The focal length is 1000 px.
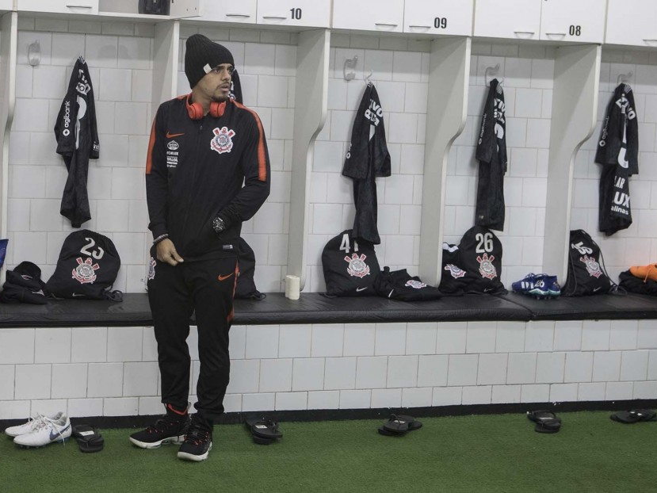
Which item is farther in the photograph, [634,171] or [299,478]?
[634,171]

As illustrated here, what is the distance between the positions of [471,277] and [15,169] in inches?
92.2

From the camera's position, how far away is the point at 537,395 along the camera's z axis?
194 inches

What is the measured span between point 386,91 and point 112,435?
2.24m

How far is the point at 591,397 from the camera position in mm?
5004

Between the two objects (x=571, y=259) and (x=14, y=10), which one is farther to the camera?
(x=571, y=259)

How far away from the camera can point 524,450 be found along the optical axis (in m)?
4.29

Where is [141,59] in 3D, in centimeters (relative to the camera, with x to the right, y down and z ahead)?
(-90, -90, 482)

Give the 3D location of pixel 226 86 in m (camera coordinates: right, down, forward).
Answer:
(-0.39, -0.61, 3.83)

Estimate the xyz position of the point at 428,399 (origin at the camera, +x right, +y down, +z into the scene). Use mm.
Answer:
(476, 730, 4770)

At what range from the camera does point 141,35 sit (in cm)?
480

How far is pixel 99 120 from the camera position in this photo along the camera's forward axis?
480 cm

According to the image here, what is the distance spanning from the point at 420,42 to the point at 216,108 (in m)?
1.73

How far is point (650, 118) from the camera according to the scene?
5621 millimetres

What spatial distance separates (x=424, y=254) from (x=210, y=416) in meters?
1.77

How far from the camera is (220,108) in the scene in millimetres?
3854

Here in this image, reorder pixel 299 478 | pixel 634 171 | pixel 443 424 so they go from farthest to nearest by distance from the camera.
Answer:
pixel 634 171
pixel 443 424
pixel 299 478

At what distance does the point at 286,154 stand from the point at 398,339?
112 centimetres

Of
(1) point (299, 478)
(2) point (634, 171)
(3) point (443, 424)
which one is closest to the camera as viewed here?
(1) point (299, 478)

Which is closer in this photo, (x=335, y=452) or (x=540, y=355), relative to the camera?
(x=335, y=452)

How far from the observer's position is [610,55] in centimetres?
548

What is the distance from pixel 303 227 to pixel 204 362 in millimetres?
1151

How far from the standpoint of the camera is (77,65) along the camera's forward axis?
184 inches
